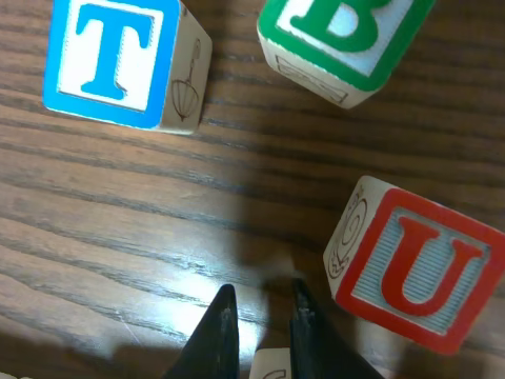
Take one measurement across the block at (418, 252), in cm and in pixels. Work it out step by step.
Actual span ≈ 3.0 cm
Edge pixels: (385, 327), (440, 205)
Apparent span = √((440 − 385)² + (327 − 205)²) = 134 px
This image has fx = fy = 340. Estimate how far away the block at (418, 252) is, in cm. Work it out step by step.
Depth = focal length × actual span ÷ apparent span = 340 × 3.0 ÷ 134 = 7.6 cm
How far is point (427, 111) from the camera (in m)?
0.099
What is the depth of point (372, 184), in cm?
8.8
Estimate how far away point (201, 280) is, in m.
0.113
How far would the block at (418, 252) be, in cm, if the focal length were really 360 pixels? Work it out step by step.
Depth = focal length × actual span ÷ apparent span = 360 × 3.0 ÷ 134 = 8.1 cm
